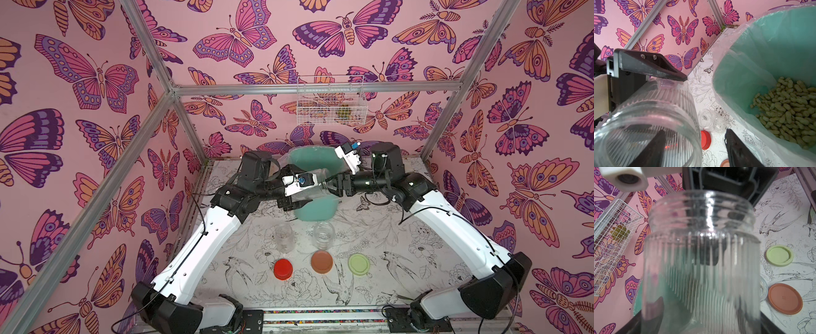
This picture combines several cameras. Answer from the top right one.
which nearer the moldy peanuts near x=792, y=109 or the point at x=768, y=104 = moldy peanuts near x=792, y=109
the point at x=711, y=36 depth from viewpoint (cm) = 76.1
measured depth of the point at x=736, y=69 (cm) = 24.3
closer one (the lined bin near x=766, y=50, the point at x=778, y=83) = lined bin near x=766, y=50
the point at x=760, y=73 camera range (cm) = 29.3
